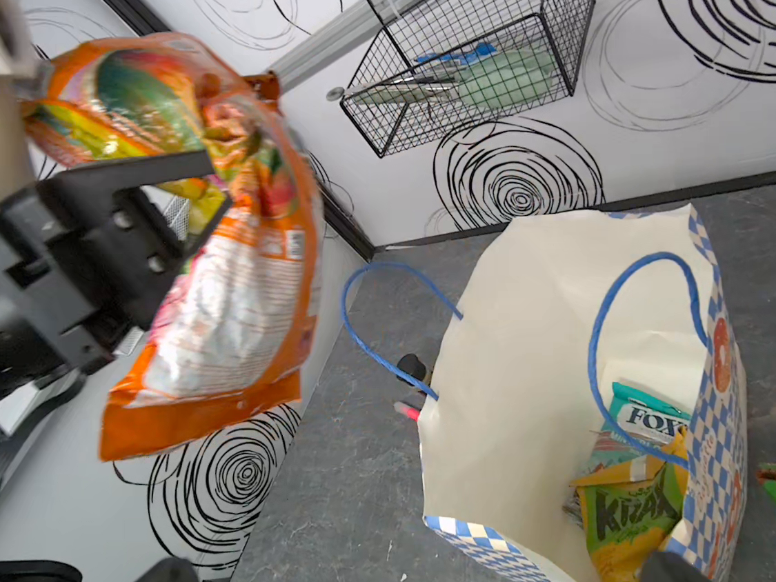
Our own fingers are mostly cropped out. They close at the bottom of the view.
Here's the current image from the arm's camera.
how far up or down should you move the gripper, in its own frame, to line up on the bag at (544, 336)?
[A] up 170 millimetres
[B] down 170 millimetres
[B] down 170 millimetres
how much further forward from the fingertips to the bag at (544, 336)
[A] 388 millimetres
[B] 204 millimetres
[A] 388 millimetres
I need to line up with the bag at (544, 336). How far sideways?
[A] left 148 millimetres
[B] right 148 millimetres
[B] right 148 millimetres
